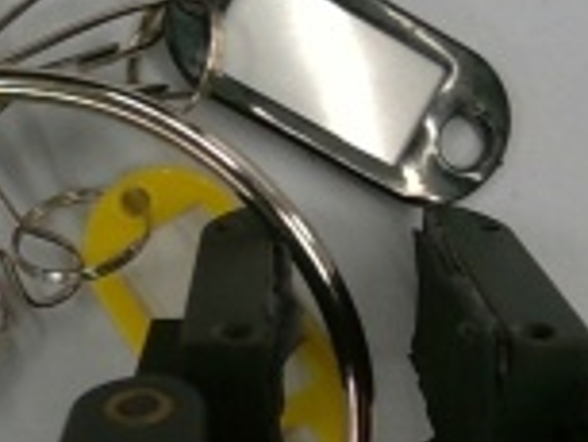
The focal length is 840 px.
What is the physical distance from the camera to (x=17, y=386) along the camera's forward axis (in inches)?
4.48

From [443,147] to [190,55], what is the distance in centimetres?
3.5

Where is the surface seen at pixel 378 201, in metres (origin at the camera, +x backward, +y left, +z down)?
(-0.113, -0.011, -0.003)

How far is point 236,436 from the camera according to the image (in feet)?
0.225

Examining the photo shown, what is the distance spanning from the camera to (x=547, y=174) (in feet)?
0.372

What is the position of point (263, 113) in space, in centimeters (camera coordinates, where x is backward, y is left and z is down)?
(-10.7, 0.4, -1.4)

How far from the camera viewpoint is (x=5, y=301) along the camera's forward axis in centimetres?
11.1

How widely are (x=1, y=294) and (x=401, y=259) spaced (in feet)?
0.177

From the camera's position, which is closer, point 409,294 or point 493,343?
point 493,343

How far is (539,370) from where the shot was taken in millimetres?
70

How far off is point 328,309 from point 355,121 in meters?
0.031

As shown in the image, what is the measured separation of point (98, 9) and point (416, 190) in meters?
0.049

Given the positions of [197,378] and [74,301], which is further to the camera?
[74,301]

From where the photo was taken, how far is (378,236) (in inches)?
4.46

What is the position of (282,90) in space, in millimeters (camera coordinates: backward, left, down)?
(-107, 2, -17)

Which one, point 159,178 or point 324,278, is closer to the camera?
point 324,278

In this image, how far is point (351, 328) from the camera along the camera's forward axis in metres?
0.088

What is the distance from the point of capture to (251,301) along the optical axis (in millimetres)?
73

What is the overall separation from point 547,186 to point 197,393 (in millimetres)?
66

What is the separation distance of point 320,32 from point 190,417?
0.059m

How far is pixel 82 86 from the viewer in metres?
0.093
